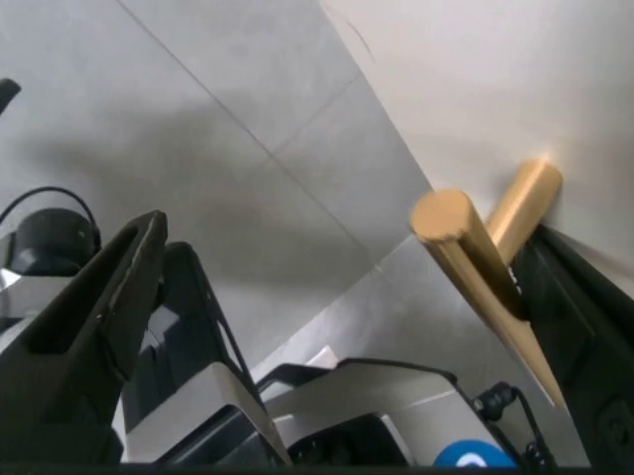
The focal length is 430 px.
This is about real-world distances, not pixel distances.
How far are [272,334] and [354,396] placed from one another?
382 millimetres

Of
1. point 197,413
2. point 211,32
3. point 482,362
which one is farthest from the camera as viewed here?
point 482,362

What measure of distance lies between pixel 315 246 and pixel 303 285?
106 mm

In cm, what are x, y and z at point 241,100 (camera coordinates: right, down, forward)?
(-10.1, -18.2, 56.3)

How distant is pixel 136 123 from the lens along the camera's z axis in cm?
54.5

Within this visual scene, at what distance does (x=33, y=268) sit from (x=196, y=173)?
0.270 meters

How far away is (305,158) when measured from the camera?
65.8 centimetres

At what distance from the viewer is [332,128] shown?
0.638 m

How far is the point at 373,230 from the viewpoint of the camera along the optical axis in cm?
81.5

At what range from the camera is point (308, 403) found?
0.600 meters

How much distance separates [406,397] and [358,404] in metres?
0.063

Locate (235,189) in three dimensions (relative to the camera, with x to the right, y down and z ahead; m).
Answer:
(-0.126, -0.075, 0.662)

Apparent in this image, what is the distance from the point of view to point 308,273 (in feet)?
2.785

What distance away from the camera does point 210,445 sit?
0.349 meters

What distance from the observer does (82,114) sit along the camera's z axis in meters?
0.520

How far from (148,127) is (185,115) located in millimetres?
51

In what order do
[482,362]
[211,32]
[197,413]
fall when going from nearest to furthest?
1. [197,413]
2. [211,32]
3. [482,362]

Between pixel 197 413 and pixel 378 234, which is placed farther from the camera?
pixel 378 234

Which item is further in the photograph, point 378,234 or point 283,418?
point 378,234

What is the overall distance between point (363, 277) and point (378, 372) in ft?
1.052

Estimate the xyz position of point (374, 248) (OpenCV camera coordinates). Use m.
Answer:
(0.113, 0.022, 0.852)

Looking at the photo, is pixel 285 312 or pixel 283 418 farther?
pixel 285 312

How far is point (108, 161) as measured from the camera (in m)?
0.572
